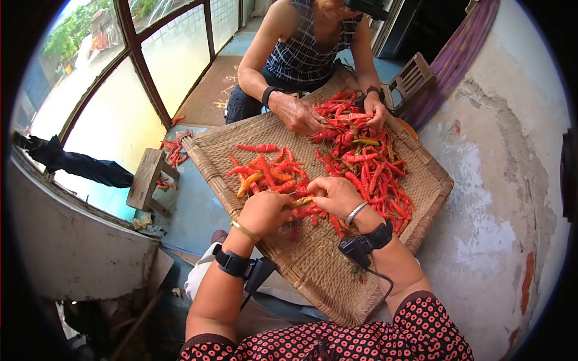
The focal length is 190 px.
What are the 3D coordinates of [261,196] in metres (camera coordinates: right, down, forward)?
(-0.055, 0.037, 0.319)

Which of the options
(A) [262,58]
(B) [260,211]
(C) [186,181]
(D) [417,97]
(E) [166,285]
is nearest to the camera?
(B) [260,211]

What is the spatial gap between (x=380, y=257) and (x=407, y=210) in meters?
0.324

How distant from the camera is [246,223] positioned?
29.2cm

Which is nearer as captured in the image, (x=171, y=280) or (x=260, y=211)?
(x=260, y=211)

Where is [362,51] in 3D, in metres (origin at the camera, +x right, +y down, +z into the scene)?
(0.255, -0.459, 0.538)

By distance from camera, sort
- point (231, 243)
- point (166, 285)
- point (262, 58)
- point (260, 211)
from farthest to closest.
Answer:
point (166, 285), point (262, 58), point (260, 211), point (231, 243)

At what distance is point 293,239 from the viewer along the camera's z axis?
1.305ft

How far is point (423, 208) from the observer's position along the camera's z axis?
0.508 metres

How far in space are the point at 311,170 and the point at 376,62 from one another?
1.993 m

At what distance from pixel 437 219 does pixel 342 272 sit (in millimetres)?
563

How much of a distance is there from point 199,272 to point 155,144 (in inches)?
32.57

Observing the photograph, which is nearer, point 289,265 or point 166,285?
point 289,265

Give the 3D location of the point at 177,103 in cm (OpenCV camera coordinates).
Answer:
(-76.0, -47.5, 98.0)

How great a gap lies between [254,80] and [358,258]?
496mm

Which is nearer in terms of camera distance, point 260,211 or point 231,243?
point 231,243

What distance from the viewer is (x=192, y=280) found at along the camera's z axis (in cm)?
29.9

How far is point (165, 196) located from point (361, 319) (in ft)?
3.057

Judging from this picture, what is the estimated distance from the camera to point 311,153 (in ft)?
1.754

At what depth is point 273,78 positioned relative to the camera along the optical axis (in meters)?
0.712

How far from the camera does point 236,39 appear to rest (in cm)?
147.6

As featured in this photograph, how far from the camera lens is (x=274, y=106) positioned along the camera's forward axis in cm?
43.7

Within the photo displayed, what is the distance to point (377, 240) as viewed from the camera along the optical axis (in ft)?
0.895
